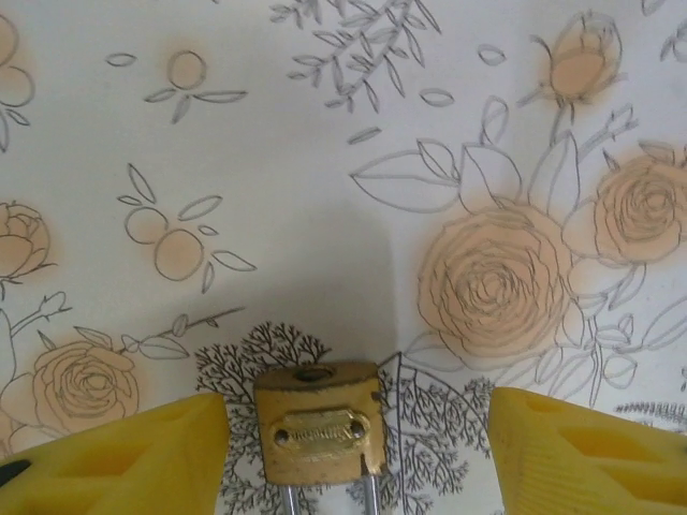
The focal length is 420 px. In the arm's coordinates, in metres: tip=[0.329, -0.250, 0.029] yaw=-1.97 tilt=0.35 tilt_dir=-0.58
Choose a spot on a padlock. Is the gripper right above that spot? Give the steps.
Padlock: pixel (320, 423)
Going straight down, the gripper lands at: (354, 406)
Error right in the picture ≈ -0.008 m
Error up in the picture ≈ -0.003 m
Picture right, in the arm's axes = (cos(yaw), sin(yaw)) = (cos(-1.97), sin(-1.97)) = (-0.389, -0.921)
Picture up, in the arm's axes = (-sin(yaw), cos(yaw)) = (0.921, -0.389)
Move = error right × picture right + error up × picture up = -0.008 × (-0.389, -0.921) + (-0.003) × (0.921, -0.389) = (0.000, 0.009) m
Goal = tip + move = (0.329, -0.250) + (0.000, 0.009) = (0.329, -0.241) m
Distance to move = √(0.000² + 0.009²) = 0.009 m
Lined up (within 0.02 m)? 0.009 < 0.02, so yes
